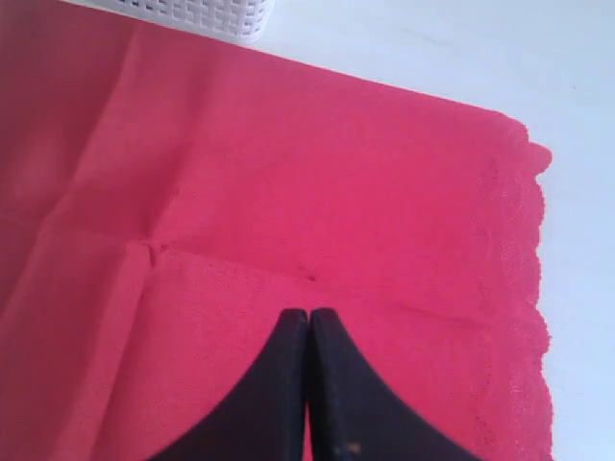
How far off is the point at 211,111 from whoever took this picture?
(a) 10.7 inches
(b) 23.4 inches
a

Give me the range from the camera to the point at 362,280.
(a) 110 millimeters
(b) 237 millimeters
b

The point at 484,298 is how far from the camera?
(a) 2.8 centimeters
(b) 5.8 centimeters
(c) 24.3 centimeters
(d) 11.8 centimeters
c

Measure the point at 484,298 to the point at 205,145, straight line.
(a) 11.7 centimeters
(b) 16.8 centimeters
b

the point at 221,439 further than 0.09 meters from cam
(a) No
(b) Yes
a

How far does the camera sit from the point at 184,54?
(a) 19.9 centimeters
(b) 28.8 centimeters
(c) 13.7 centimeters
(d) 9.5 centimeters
b

